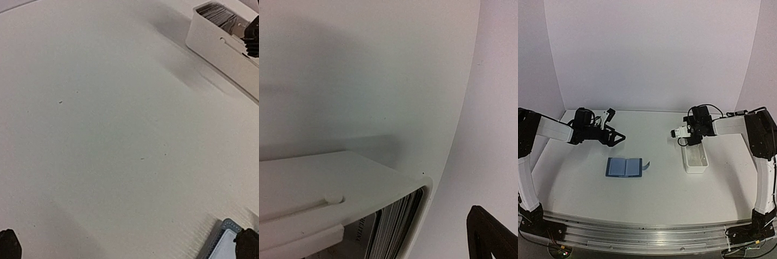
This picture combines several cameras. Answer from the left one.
[request] How far the fingers are from the credit cards at (219,12)?
[reply] 14.9 inches
